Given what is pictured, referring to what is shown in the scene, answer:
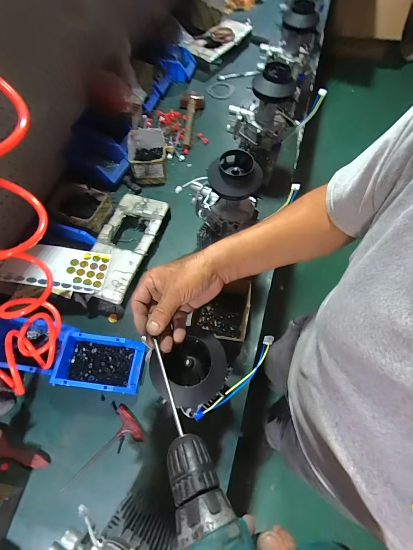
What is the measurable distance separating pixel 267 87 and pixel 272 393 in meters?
1.16

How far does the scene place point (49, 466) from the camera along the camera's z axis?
595mm

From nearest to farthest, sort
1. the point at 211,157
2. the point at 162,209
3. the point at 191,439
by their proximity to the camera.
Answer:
the point at 191,439 → the point at 162,209 → the point at 211,157

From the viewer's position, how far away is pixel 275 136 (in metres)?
0.74

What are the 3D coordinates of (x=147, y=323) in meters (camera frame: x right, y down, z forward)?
(-0.075, 0.062, 0.354)

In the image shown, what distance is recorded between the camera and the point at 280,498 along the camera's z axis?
113.7 cm

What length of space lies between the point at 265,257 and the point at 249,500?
118.9 centimetres

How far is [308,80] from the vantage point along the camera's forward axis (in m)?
1.07

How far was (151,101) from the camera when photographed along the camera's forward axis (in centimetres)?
111.2

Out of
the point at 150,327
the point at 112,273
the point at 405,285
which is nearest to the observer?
the point at 405,285

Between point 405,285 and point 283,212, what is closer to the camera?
point 405,285

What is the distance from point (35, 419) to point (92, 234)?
18.88 inches

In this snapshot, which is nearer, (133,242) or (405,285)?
(405,285)

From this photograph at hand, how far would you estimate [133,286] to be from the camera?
2.523 ft

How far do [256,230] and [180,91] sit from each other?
106.6cm

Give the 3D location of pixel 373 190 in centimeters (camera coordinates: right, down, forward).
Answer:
(16.2, -8.2, 26.8)

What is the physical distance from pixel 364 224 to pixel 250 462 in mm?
1184

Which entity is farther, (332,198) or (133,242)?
(133,242)

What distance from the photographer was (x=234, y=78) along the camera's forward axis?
122.6 centimetres

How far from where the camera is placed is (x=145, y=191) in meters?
0.92

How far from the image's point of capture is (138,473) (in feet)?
1.91

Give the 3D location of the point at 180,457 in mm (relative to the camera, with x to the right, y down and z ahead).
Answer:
(-23, 162, 246)

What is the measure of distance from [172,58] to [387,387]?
56.15 inches
